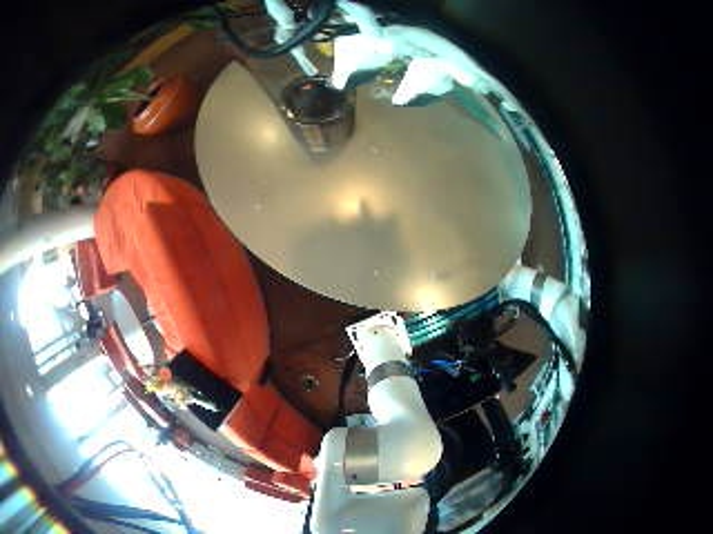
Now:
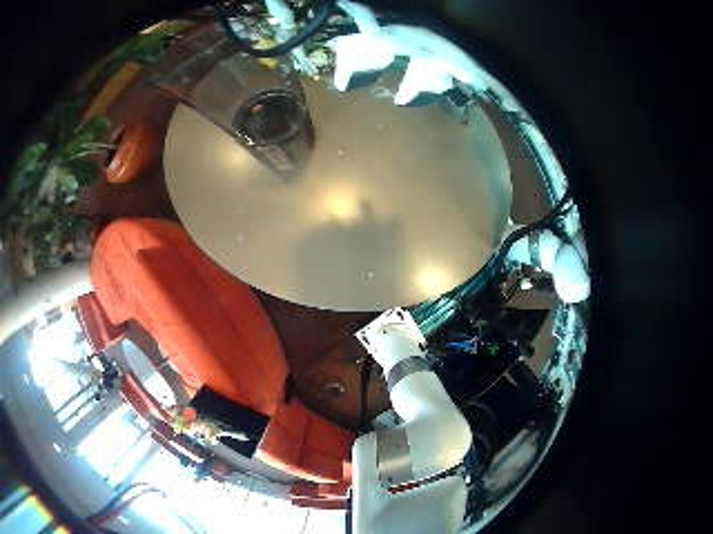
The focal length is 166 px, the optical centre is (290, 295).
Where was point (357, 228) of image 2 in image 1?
[373, 225]
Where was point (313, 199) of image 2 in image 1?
[337, 186]
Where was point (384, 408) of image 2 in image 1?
[355, 410]
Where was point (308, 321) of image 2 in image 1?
[300, 309]
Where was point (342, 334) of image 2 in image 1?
[329, 330]
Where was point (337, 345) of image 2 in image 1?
[320, 340]
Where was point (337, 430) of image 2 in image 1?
[303, 422]
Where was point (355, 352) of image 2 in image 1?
[338, 349]
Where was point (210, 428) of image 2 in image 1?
[182, 393]
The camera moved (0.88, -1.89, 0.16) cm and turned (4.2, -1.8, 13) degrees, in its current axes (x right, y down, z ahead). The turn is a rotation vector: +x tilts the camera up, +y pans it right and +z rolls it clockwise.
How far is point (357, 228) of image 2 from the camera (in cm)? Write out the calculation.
In image 1: (373, 225)
Lens distortion: too large to triangulate
Depth by eye: about 26.2 cm
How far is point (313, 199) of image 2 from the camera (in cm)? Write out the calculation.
In image 1: (337, 186)
Lens distortion: too large to triangulate
Depth by eye: about 26.4 cm
